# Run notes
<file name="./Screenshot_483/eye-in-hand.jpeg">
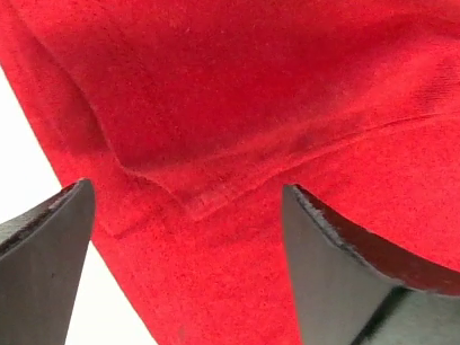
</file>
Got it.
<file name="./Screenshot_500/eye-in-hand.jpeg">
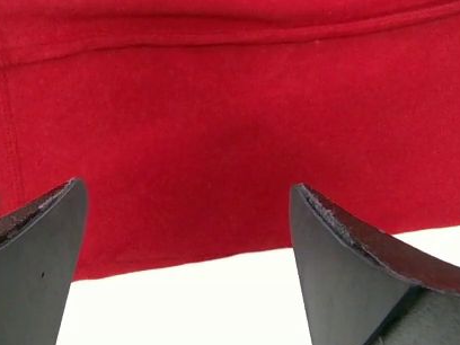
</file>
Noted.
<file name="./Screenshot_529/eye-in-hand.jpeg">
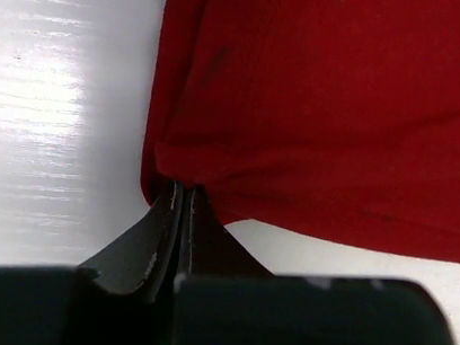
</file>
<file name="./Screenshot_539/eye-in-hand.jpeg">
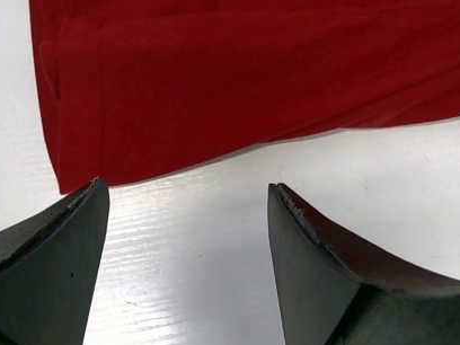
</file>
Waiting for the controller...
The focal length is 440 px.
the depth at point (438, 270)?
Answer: 0.292 metres
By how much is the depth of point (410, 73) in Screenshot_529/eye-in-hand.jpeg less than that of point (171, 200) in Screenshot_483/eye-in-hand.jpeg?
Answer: 0.044 metres
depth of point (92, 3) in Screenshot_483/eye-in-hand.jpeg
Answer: 0.142 metres
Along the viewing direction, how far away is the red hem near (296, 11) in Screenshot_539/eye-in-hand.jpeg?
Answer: 0.282 metres
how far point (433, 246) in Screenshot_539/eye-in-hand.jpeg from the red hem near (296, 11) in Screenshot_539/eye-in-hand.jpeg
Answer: 0.174 metres
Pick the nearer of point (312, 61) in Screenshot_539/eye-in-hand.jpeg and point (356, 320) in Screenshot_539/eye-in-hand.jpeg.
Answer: point (356, 320) in Screenshot_539/eye-in-hand.jpeg
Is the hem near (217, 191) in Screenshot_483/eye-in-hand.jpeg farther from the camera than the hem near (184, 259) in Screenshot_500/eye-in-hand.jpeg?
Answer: nope
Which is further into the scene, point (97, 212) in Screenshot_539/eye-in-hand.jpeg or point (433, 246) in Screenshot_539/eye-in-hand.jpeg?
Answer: point (433, 246) in Screenshot_539/eye-in-hand.jpeg
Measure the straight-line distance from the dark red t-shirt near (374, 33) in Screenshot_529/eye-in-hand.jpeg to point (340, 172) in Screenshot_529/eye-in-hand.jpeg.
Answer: 0.048 metres
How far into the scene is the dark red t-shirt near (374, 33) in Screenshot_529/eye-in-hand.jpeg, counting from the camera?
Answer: 0.142 metres
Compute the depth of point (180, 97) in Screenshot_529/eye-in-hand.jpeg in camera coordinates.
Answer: 0.139 metres
